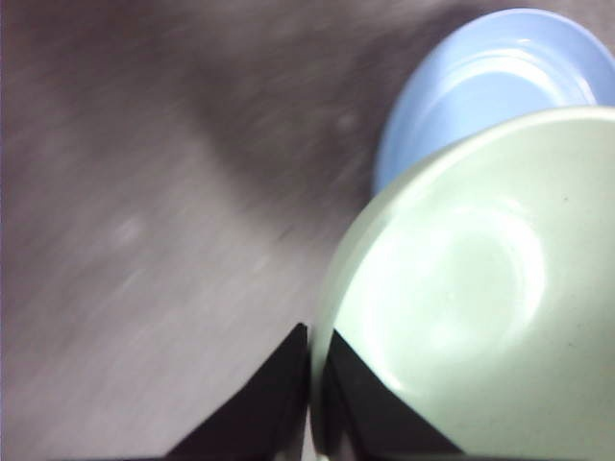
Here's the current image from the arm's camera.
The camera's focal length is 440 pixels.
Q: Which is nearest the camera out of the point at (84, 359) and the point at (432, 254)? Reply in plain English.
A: Looks like the point at (432, 254).
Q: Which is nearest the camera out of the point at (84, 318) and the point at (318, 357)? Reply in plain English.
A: Looks like the point at (318, 357).
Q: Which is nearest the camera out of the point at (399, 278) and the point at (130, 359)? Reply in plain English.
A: Looks like the point at (399, 278).
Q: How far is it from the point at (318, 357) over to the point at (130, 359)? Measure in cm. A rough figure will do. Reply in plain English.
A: The distance is about 16 cm.
